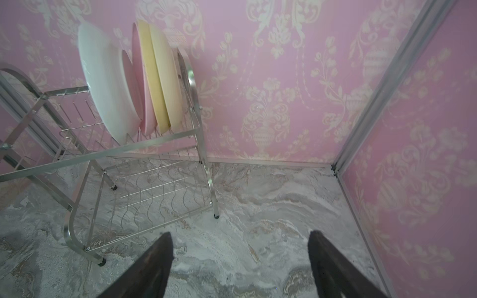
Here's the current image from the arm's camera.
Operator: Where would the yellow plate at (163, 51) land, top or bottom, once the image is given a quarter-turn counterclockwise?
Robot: Bottom.
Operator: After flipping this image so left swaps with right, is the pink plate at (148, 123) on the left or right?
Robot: Right.
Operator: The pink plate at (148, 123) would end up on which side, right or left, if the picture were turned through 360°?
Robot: Left.
